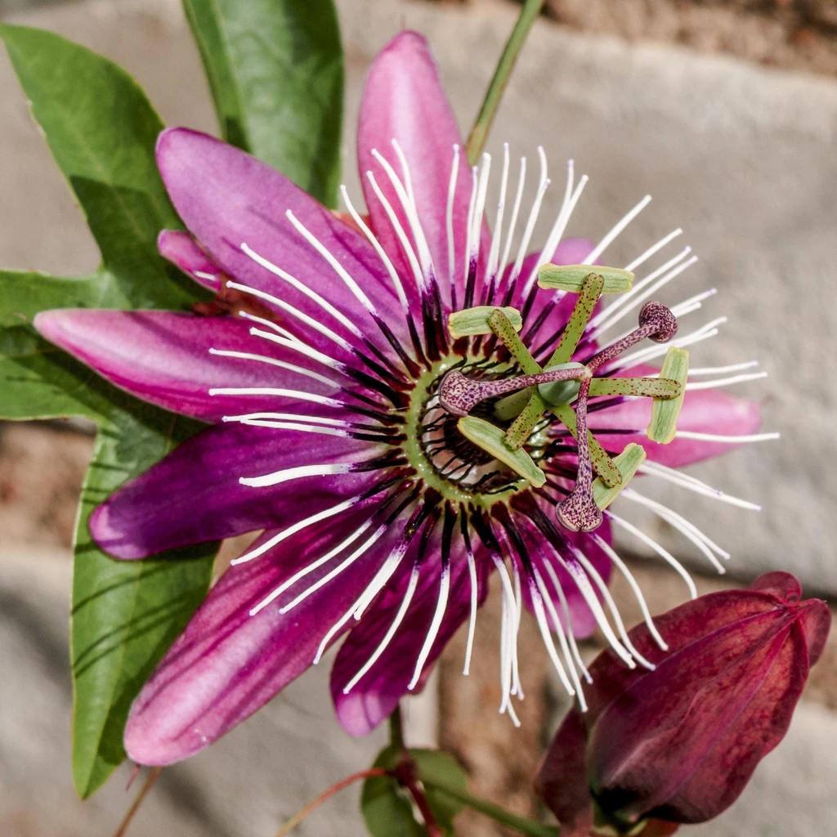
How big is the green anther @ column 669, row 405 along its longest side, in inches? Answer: Around 0.4 in
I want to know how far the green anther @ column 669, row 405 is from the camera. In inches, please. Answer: Around 5.9 in
